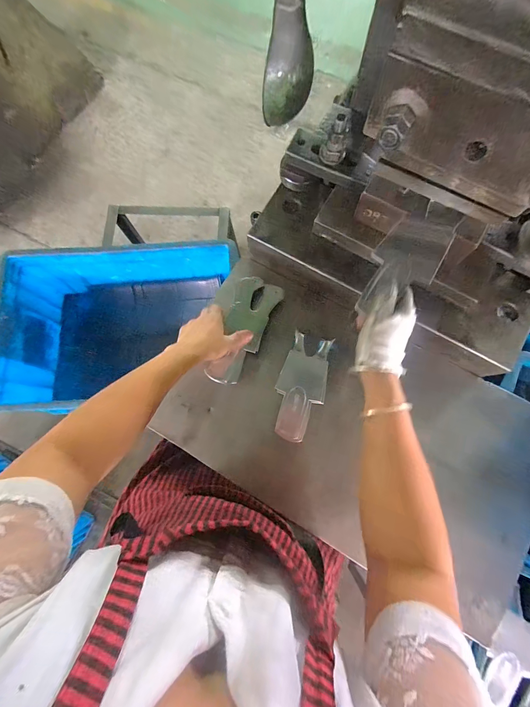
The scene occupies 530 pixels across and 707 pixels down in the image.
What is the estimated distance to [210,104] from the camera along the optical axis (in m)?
1.531

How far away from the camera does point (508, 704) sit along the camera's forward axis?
40.2cm

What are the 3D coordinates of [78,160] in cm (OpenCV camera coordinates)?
(-96.3, -100.0, 151.9)

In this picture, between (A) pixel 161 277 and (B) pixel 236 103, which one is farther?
(B) pixel 236 103

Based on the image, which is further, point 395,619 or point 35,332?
point 35,332

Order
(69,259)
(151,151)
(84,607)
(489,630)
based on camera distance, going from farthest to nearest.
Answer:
(151,151)
(69,259)
(489,630)
(84,607)

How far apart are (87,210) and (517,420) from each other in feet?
5.952

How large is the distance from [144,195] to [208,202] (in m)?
0.296

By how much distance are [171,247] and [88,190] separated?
1297 millimetres

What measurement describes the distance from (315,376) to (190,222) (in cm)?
116.1

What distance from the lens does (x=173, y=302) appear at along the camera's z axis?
65.9 centimetres

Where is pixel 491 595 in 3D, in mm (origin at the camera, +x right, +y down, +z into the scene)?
(316, 338, 410)

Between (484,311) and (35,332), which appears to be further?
(35,332)

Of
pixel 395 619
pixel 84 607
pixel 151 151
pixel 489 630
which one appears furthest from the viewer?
pixel 151 151

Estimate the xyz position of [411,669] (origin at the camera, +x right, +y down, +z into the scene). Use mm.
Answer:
(99, 214, 198)

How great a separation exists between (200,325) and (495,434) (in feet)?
1.594

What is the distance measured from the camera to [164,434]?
49.1 centimetres

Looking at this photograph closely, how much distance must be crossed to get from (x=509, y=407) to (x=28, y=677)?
1.929 feet

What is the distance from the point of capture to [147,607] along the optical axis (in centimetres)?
19.8

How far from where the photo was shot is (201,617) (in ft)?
0.677

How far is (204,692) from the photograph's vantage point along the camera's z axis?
0.582 ft

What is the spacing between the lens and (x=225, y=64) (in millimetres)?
1511

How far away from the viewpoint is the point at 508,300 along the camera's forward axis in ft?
1.438
